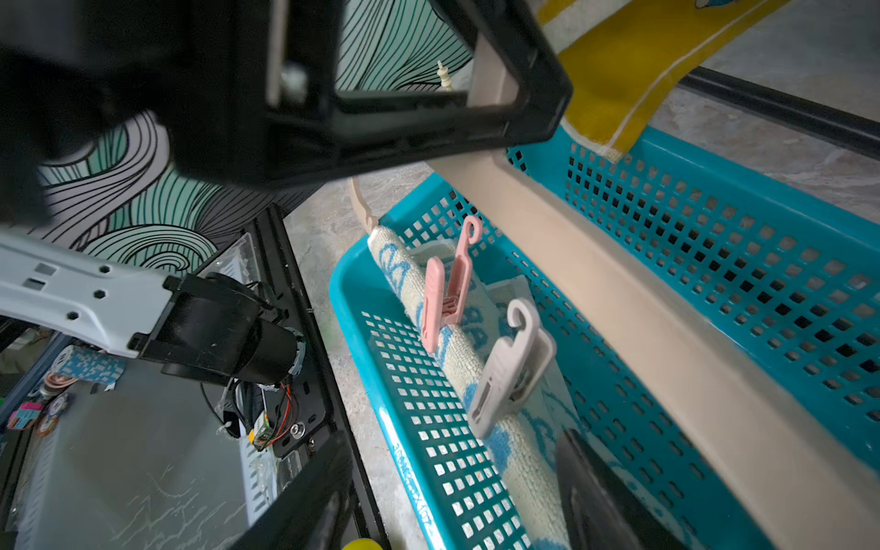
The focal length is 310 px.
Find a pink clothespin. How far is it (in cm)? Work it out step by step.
Location: (444, 304)
Opposite edges: (426, 278), (468, 288)
Apparent size = √((468 - 426)² + (288 - 278)²) = 43 px
Actual size ≈ 2.2 cm
Distance = focal length · actual size / apparent size = 310 · 2.2 / 43 = 15.9 cm
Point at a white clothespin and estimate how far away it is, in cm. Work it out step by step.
Location: (520, 358)
Opposite edges: (486, 363), (537, 383)
Apparent size = √((537 - 486)² + (383 - 363)²) = 55 px
Actual size ≈ 2.1 cm
Distance = focal length · actual size / apparent size = 310 · 2.1 / 55 = 11.8 cm
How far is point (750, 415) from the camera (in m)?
0.063
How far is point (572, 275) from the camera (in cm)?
8.6
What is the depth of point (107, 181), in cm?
42.9
